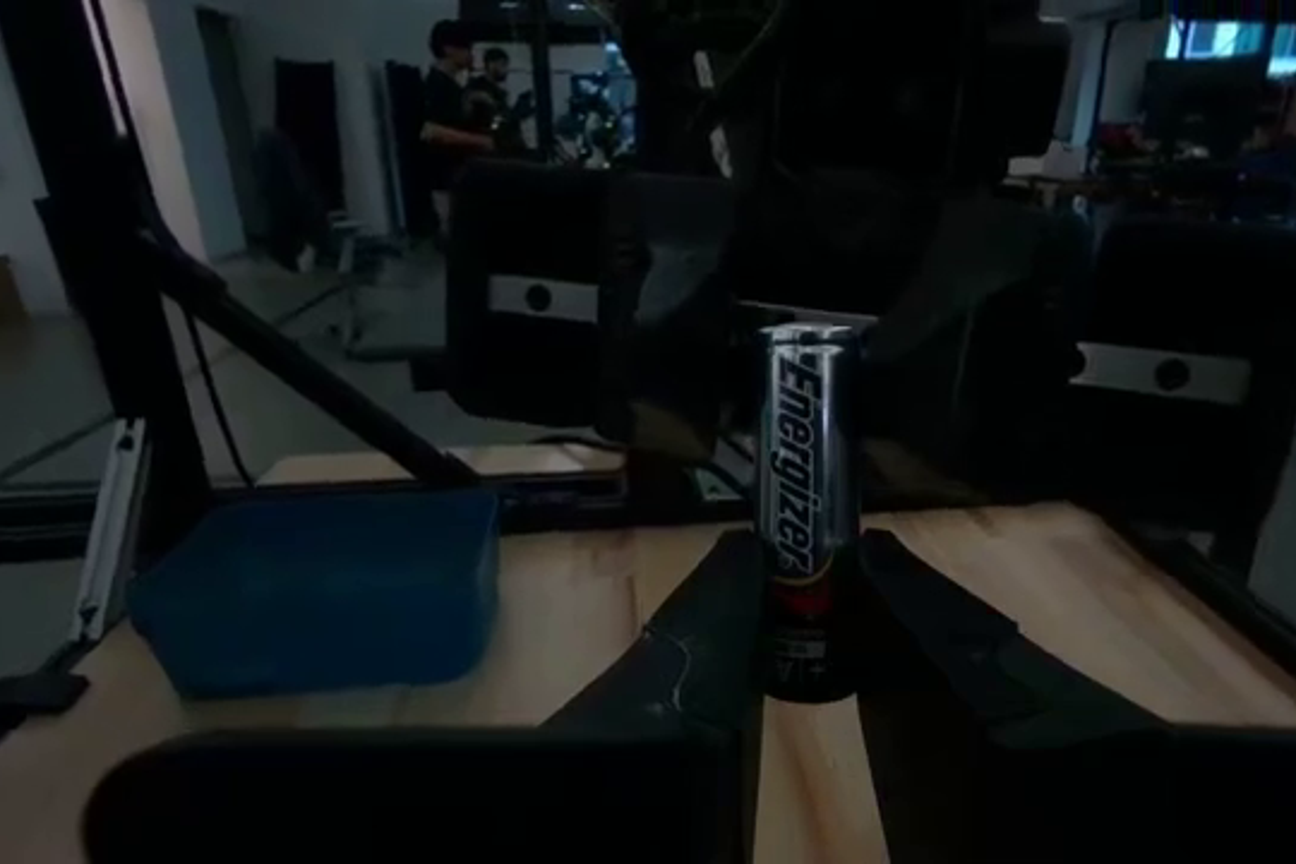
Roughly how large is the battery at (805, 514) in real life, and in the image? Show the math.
Real size ≈ 4.9 cm
Endpoints: (804, 702), (808, 325)
Size in the image = sqrt((808 - 804)^2 + (702 - 325)^2) = 377 px
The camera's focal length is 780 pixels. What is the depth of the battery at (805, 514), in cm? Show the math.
Depth = focal length * real size / size in the image = 780 * 4.9 / 377 = 10.1 cm
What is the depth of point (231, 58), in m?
4.511
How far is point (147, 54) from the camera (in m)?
4.260
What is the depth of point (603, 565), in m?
0.580
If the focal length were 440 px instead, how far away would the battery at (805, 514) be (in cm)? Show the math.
Depth = focal length * real size / size in the image = 440 * 4.9 / 377 = 5.7 cm
